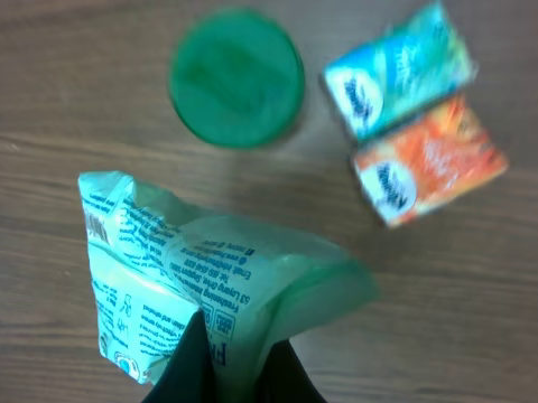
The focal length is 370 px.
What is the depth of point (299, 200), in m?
0.261
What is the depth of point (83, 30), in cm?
26.9
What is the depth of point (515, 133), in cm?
22.7
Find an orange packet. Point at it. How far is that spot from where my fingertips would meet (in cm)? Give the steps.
Where the fingertips would meet: at (246, 333), depth ≈ 9.5 cm
Orange packet: at (437, 158), depth ≈ 21.2 cm
Forward = object depth - fingertip depth = 21.2 - 9.5 = 11.7 cm
Right of the fingertips ≈ 11.2 cm
Down from the fingertips ≈ -5.9 cm
Straight-line distance = √(forward² + right² + down²) = √(11.7² + 11.2² + (-5.9)²) = 17.2 cm
